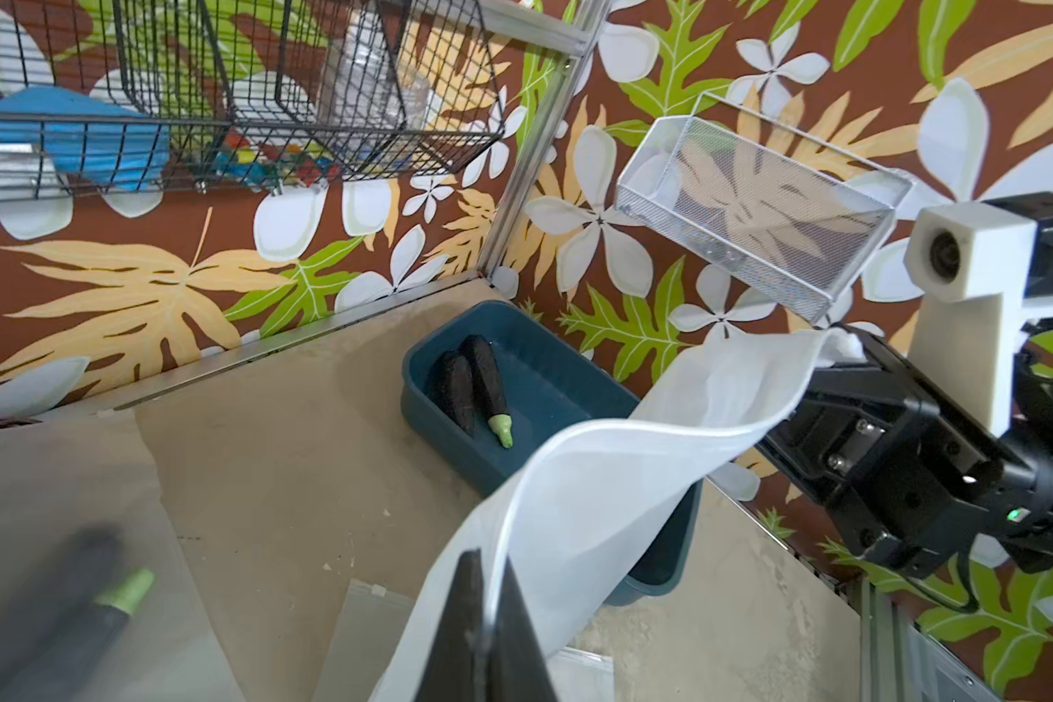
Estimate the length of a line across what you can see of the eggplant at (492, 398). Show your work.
Actual span: about 15.3 cm
Edge pixels: (471, 334), (508, 447)
Apparent span = sqrt((508 - 471)^2 + (447 - 334)^2) = 119 px
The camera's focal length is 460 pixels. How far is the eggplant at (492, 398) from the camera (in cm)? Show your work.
Depth = focal length * actual span / apparent span = 460 * 15.3 / 119 = 59.1 cm
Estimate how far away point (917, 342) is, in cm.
22.2
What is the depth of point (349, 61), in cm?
42.5
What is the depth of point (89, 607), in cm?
29.8
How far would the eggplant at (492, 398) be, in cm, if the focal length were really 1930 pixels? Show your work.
Depth = focal length * actual span / apparent span = 1930 * 15.3 / 119 = 248.1 cm
